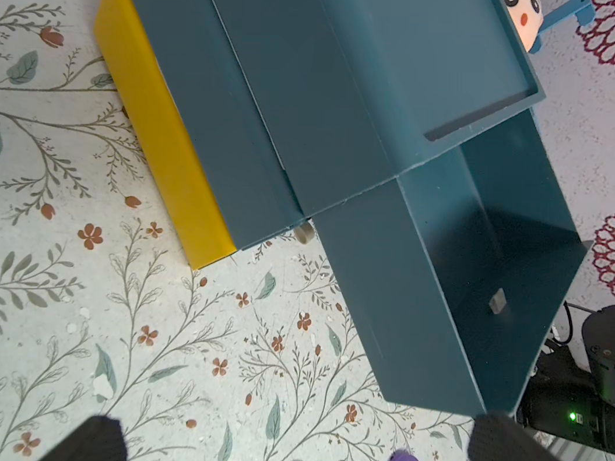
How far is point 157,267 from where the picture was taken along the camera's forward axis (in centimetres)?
30.3

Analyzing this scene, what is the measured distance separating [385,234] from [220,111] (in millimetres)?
116

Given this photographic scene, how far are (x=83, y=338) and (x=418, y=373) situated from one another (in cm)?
21.5

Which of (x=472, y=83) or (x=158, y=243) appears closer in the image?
(x=472, y=83)

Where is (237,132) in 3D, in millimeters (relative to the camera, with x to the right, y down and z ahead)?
(-39, -52, 215)

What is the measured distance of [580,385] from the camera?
35.8 centimetres

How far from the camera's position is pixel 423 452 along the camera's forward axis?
42.5 cm

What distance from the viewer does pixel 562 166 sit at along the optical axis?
0.703m

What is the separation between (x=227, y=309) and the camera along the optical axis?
0.328 metres

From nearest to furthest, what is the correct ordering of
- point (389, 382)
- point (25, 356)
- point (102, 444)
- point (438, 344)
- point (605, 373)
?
point (102, 444) < point (438, 344) < point (389, 382) < point (25, 356) < point (605, 373)

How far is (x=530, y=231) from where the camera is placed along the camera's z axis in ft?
1.000

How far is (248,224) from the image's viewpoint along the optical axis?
0.777ft

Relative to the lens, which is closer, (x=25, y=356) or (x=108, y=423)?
(x=108, y=423)

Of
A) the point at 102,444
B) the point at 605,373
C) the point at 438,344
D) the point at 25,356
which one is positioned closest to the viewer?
the point at 102,444

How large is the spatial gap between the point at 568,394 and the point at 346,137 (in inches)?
13.27

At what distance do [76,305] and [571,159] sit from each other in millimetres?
774

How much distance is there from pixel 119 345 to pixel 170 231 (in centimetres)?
8.7

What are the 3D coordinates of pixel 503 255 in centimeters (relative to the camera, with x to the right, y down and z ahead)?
(16.0, 1.9, 32.0)

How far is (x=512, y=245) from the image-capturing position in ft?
1.040

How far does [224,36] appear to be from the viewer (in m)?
0.202

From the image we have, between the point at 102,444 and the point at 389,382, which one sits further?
the point at 389,382

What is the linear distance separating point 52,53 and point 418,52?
0.896ft

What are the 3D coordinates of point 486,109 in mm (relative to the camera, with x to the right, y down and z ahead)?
(97, -62, 210)
